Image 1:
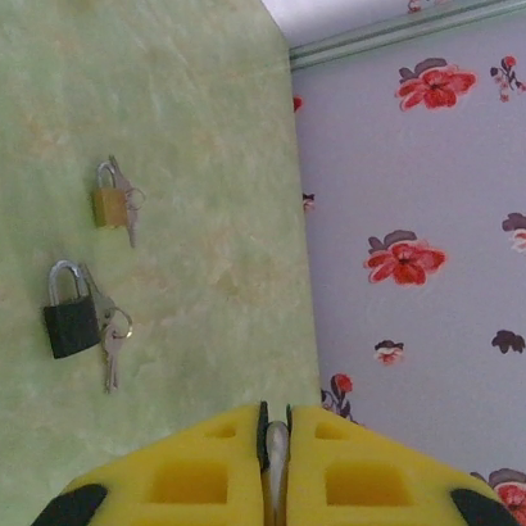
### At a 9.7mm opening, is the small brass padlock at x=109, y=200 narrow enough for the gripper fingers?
No.

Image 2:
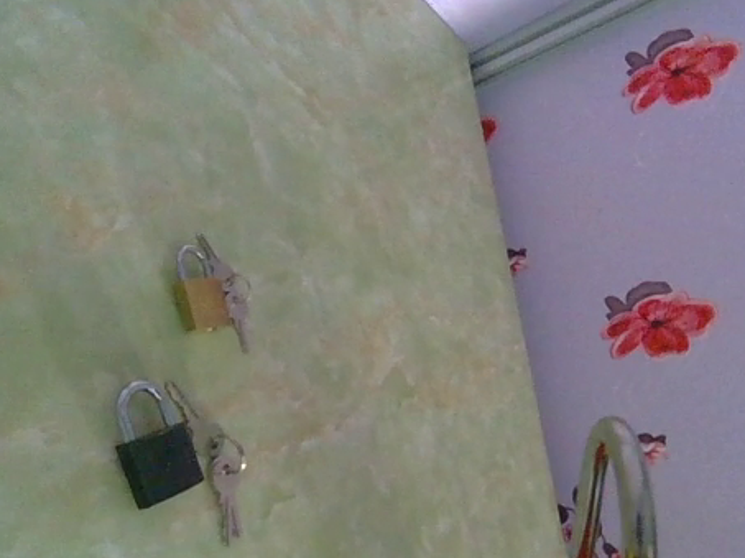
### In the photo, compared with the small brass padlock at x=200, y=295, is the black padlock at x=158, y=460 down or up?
Down.

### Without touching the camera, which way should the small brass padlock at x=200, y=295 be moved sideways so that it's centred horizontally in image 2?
Right.

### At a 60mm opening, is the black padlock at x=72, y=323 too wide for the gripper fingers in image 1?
No.

